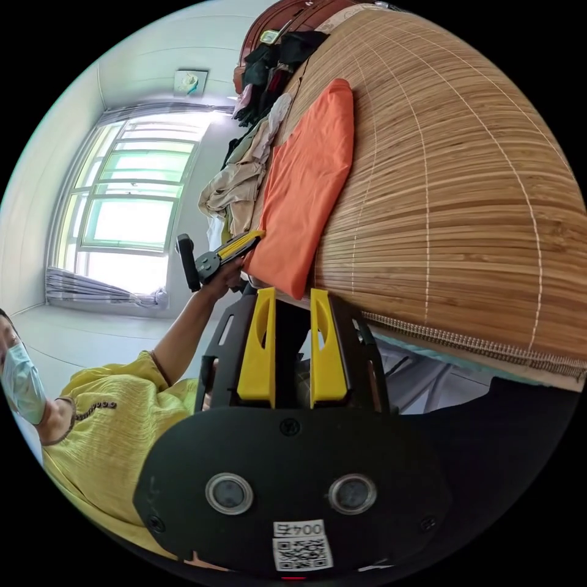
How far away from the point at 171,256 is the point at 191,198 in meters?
0.67

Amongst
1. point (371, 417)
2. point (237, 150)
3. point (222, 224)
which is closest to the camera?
point (371, 417)

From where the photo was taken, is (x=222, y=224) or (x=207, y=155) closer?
(x=222, y=224)

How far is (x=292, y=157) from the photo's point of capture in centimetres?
30.0

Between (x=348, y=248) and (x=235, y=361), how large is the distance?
0.401 feet

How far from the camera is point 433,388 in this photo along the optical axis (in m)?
0.35

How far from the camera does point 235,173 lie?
1.793 ft

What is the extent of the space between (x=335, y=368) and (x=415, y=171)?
14.6 centimetres

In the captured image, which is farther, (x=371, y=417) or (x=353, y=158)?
(x=353, y=158)

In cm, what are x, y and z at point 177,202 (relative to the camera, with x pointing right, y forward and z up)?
(-130.2, 144.9, 105.2)

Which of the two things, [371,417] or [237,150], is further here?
[237,150]

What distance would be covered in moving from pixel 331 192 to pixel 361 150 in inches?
2.96

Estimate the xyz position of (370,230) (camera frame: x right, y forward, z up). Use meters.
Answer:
(0.059, 0.119, 0.052)

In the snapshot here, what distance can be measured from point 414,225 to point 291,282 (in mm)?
135

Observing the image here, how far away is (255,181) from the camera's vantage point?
57.9cm

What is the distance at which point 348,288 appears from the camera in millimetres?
138

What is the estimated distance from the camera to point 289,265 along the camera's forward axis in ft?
0.69

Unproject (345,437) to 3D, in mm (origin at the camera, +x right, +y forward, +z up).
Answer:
(16, 41, -43)

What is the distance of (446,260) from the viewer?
6.9 centimetres

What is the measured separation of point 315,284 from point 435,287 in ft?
0.39

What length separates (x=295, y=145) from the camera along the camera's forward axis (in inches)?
11.52

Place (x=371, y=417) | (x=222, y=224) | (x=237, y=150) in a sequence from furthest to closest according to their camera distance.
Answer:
(x=222, y=224), (x=237, y=150), (x=371, y=417)

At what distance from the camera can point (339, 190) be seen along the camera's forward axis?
0.17m
